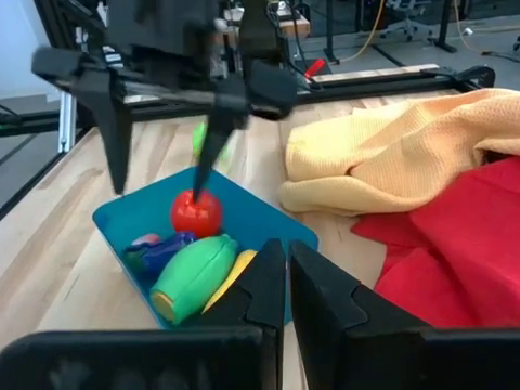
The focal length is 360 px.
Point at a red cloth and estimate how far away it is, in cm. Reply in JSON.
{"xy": [496, 263], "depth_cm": 22.0}
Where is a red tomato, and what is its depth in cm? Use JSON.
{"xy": [195, 217], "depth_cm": 33.2}
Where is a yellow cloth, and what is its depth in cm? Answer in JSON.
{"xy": [376, 158], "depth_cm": 36.3}
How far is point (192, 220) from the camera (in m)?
0.331
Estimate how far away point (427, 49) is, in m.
4.138
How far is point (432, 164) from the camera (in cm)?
30.2
